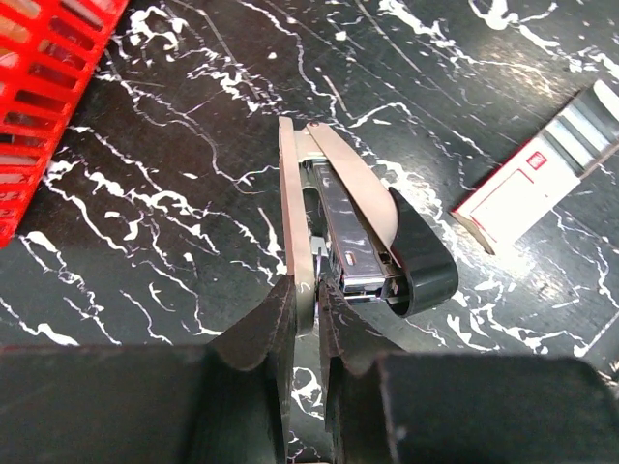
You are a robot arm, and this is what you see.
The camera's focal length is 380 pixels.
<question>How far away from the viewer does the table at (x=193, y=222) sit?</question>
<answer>around 276 millimetres</answer>
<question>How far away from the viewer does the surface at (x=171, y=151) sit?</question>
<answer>around 274 millimetres</answer>
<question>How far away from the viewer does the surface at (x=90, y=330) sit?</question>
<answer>around 292 millimetres</answer>
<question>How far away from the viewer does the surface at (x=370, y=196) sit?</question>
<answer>around 181 millimetres</answer>
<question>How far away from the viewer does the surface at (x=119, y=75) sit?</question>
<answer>around 276 millimetres</answer>
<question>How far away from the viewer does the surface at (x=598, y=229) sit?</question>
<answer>around 242 millimetres</answer>
